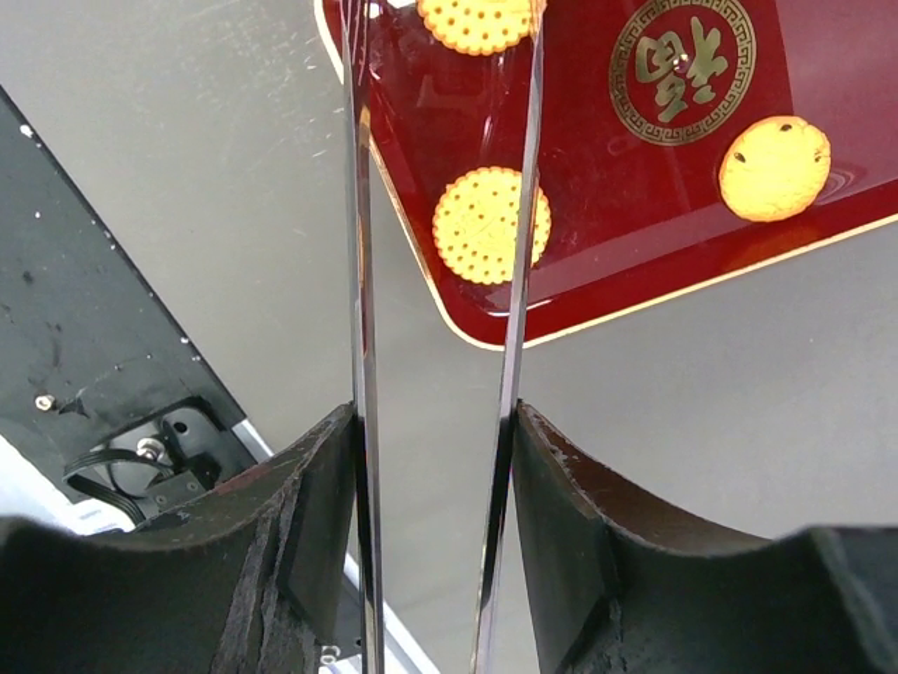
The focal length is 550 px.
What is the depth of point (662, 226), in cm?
23.4
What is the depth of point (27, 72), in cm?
20.7
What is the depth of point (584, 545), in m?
0.07
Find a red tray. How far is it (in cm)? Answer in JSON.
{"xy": [647, 232], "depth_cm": 23.5}
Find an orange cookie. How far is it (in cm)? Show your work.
Location: (472, 27)
Edges: (428, 28), (529, 28)
Size in the image = 529 − 428 = 101 px
Physical size ≈ 3.6 cm
Depth = focal length × physical size ÷ size in the image = 550 × 3.6 ÷ 101 = 19.6 cm
